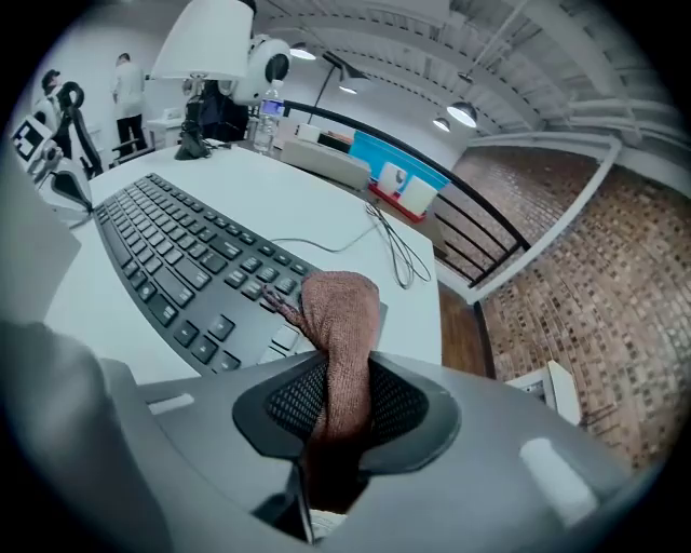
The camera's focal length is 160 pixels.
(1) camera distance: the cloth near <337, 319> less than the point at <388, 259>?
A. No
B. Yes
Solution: B
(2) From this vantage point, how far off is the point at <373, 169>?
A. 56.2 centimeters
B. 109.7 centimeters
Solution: A
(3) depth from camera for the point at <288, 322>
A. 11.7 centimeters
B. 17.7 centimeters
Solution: A
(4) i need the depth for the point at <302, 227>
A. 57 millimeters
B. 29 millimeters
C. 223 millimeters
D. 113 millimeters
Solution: C
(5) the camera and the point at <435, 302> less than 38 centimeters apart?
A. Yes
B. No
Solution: A
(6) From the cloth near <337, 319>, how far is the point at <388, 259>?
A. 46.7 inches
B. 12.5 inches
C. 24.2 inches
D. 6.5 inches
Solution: D
